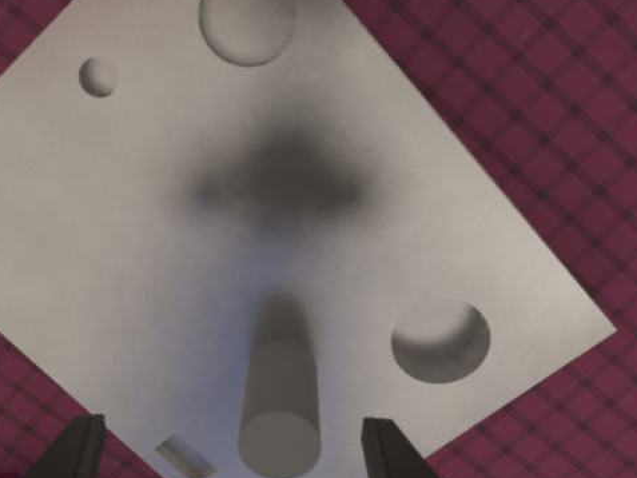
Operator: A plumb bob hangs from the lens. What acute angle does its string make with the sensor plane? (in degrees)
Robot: 68
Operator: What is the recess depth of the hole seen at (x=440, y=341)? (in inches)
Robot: 0.5
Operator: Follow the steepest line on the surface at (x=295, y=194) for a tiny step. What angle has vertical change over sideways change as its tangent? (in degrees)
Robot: 0
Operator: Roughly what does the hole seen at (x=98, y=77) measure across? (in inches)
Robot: 0.4
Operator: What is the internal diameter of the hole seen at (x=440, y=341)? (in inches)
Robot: 1.1
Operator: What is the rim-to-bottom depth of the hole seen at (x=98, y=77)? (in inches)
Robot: 0.2
